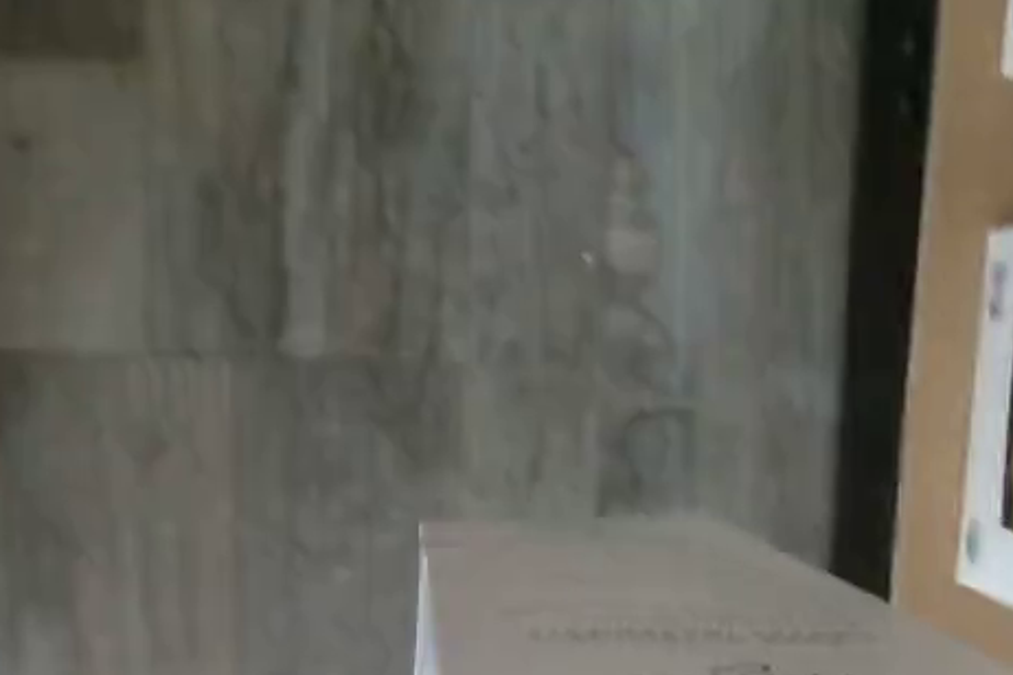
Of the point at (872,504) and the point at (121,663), the point at (121,663) is lower.
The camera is 51.3 centimetres above the floor.
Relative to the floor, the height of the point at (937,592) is 7.0 centimetres.
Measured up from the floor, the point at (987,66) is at 7.0 centimetres.
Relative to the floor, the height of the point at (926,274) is 6.8 centimetres.
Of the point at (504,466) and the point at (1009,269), the point at (504,466) is lower.
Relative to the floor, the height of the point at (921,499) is 6.8 centimetres.
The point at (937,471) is 6.9 centimetres above the floor.
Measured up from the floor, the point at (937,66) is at 6.7 centimetres.
